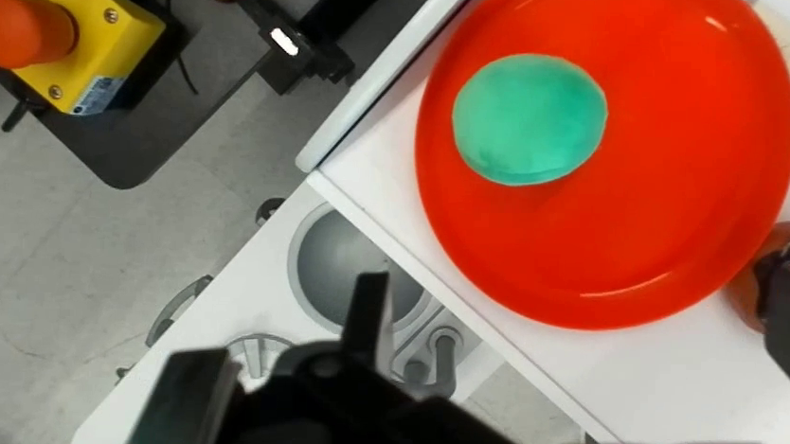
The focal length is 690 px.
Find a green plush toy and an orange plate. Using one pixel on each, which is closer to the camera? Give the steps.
Green plush toy: at (530, 119), depth: about 29.2 cm
Orange plate: at (668, 174), depth: about 35.2 cm
Compare the depths: 29.2 < 35.2
Closer: green plush toy
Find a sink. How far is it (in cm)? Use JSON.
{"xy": [332, 255], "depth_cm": 77.7}
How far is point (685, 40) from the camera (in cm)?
33.4
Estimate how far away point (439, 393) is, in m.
0.634
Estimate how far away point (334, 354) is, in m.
0.118
